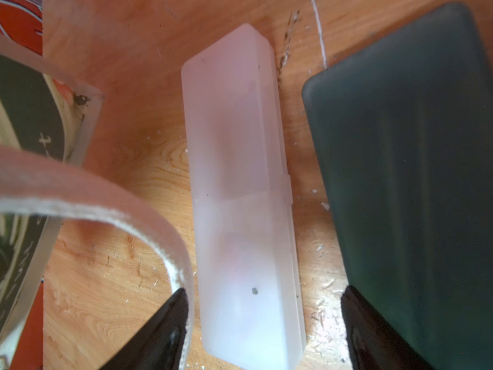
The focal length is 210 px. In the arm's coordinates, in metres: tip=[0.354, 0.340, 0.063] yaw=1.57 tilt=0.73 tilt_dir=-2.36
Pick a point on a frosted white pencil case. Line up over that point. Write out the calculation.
Frosted white pencil case: at (242, 192)
Going straight down, the gripper lands at: (291, 279)
Gap right in the image ≈ -0.027 m
Gap up in the image ≈ 0.045 m
Image right, in the arm's axes = (cos(yaw), sin(yaw)) = (cos(1.57), sin(1.57)) = (0.001, 1.000)
Image up, in the arm's axes = (-sin(yaw), cos(yaw)) = (-1.000, 0.001)
Move = gap right × image right + gap up × image up = -0.027 × (0.001, 1.000) + 0.045 × (-1.000, 0.001) = (-0.045, -0.027) m
Goal = tip + move = (0.354, 0.340) + (-0.045, -0.027) = (0.309, 0.313) m
Distance to move = √((-0.045)² + (-0.027)²) = 0.052 m
Lined up to begin with (within 0.02 m)? 0.052 ≥ 0.02, so no
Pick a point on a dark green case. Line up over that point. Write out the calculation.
Dark green case: at (425, 159)
Going straight down, the gripper lands at: (291, 279)
Gap right in the image ≈ 0.062 m
Gap up in the image ≈ 0.060 m
Image right, in the arm's axes = (cos(yaw), sin(yaw)) = (cos(1.57), sin(1.57)) = (0.001, 1.000)
Image up, in the arm's axes = (-sin(yaw), cos(yaw)) = (-1.000, 0.001)
Move = gap right × image right + gap up × image up = 0.062 × (0.001, 1.000) + 0.060 × (-1.000, 0.001) = (-0.060, 0.062) m
Goal = tip + move = (0.354, 0.340) + (-0.060, 0.062) = (0.294, 0.402) m
Distance to move = √((-0.060)² + 0.062²) = 0.086 m
Lined up to begin with (within 0.02 m)? 0.086 ≥ 0.02, so no
